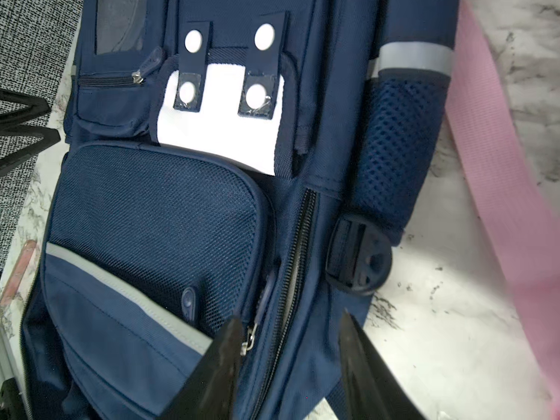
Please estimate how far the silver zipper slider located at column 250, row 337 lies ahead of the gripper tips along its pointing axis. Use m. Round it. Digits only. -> 0.02
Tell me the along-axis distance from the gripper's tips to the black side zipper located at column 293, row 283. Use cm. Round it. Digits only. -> 3
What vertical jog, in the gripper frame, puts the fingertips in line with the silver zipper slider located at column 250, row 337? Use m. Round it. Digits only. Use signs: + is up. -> -0.03
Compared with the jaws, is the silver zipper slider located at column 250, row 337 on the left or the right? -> left
